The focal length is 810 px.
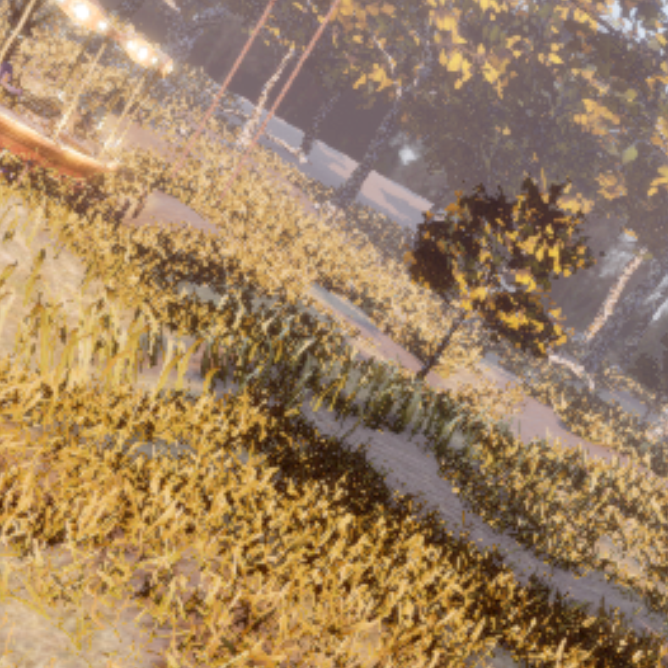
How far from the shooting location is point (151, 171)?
119ft

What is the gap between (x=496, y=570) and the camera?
9.68 metres

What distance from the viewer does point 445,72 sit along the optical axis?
7462 centimetres

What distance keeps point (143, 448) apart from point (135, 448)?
98mm

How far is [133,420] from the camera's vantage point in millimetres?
10701

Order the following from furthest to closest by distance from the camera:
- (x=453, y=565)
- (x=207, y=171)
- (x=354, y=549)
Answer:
1. (x=207, y=171)
2. (x=453, y=565)
3. (x=354, y=549)

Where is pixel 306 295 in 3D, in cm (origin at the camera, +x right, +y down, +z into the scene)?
(-72, -104, 2868)

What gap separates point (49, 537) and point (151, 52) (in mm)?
22180

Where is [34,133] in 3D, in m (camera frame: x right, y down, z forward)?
(-7.98, -5.19, 26.00)

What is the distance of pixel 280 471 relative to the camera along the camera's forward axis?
410 inches

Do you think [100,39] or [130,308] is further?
[100,39]

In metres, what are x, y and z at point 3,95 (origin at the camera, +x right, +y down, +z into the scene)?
(-9.57, -6.76, 28.65)

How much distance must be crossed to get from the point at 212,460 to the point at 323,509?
1820mm

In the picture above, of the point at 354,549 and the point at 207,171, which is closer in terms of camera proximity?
the point at 354,549

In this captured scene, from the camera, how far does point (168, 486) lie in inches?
333

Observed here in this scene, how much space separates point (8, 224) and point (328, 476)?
11.2 m

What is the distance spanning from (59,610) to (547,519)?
1075 centimetres

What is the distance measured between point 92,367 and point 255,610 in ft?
28.9

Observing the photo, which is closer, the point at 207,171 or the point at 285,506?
the point at 285,506

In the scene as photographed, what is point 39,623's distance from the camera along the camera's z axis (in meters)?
6.04

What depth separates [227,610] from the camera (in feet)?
21.6

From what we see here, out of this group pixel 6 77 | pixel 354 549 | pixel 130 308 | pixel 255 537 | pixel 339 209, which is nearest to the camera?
pixel 255 537

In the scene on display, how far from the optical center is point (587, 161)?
6336cm
